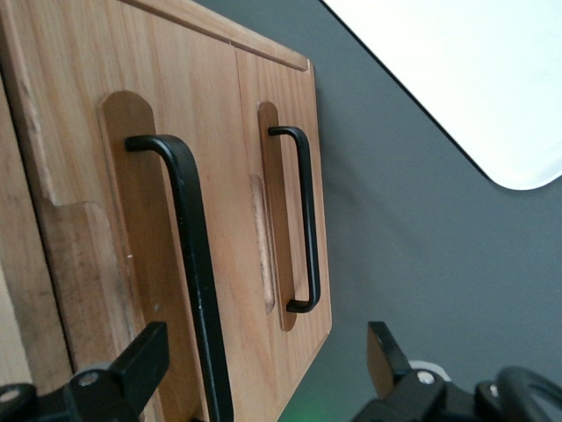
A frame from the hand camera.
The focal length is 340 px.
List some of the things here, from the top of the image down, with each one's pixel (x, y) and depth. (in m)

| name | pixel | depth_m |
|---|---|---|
| white panel | [489, 72] | 0.316 |
| wooden cabinet | [204, 77] | 0.214 |

